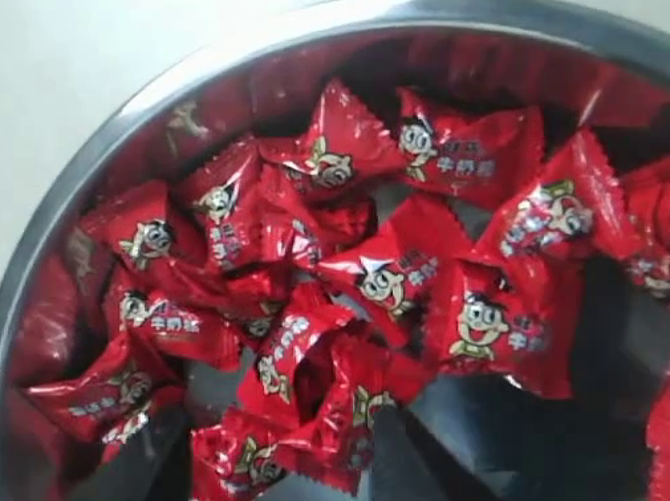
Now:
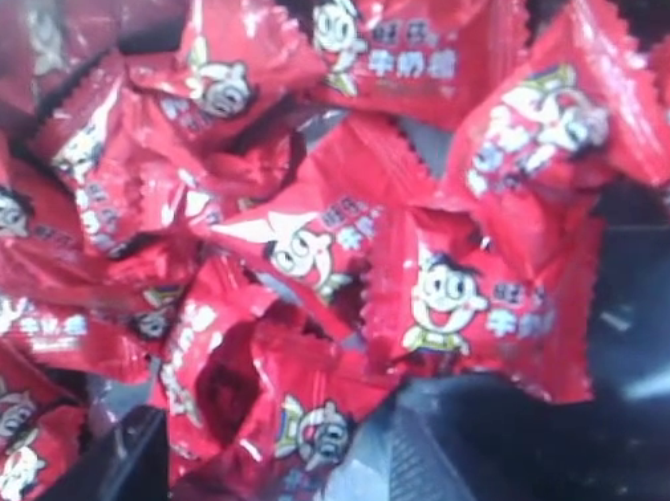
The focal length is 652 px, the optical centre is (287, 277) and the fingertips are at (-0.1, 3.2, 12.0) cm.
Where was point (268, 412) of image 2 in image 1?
[345, 396]
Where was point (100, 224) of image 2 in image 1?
[226, 253]
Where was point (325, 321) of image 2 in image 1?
[389, 334]
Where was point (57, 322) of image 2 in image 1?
[179, 321]
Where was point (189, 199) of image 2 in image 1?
[295, 240]
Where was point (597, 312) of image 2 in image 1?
[578, 339]
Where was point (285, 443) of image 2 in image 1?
[359, 418]
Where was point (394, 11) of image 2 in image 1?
[458, 134]
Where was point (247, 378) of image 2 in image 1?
[324, 372]
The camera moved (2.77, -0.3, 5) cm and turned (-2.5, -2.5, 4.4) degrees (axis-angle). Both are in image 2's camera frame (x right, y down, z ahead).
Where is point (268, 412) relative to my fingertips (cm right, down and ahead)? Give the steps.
In image 1: (345, 396)
Lens distortion: small
Without the rotation = (345, 396) rotated by (2.5, 2.5, -4.4) degrees = (381, 362)
Parallax in x = 381 − 268 = 113 px
Pixels from centre = 381 − 287 = 94 px
Depth = (focal length × move right − pixels from centre × move ahead) ÷ parallax = (652 × 2.77 − 94 × 5) ÷ 113 = (1806.04 − 470) ÷ 113 = 1336.04 ÷ 113 = 11.8 cm
Right of the camera = (x − centre x) × depth ÷ focal length = (268 − 287) × 11.8 ÷ 652 = -0.3 cm
Down from the camera = (y − centre y) × depth ÷ focal length = (412 − 277) × 11.8 ÷ 652 = 2.4 cm
From the fingertips = (right, down, depth) − fingertips = (-0.3, 2.4, 11.8) − (-0.1, 3.2, 12.0) = (-0.2, -0.8, -0.2) cm
Between the fingers? yes
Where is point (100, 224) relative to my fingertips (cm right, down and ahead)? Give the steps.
In image 1: (226, 253)
Lens distortion: small
Without the rotation = (226, 253) rotated by (2.5, 2.5, -4.4) degrees = (252, 228)
Parallax in x = 252 − 100 = 152 px
Pixels from centre = 252 − 287 = -35 px
Depth = (focal length × move right − pixels from centre × move ahead) ÷ parallax = (652 × 2.77 − (-35) × 5) ÷ 152 = (1806.04 − (-175)) ÷ 152 = 1981.04 ÷ 152 = 13.0 cm
Right of the camera = (x − centre x) × depth ÷ focal length = (100 − 287) × 13.0 ÷ 652 = -3.7 cm
Down from the camera = (y − centre y) × depth ÷ focal length = (224 − 277) × 13.0 ÷ 652 = -1.1 cm
From the fingertips = (right, down, depth) − fingertips = (-3.7, -1.1, 13.0) − (-0.1, 3.2, 12.0) = (-3.6, -4.3, 1.0) cm
Between the fingers? no
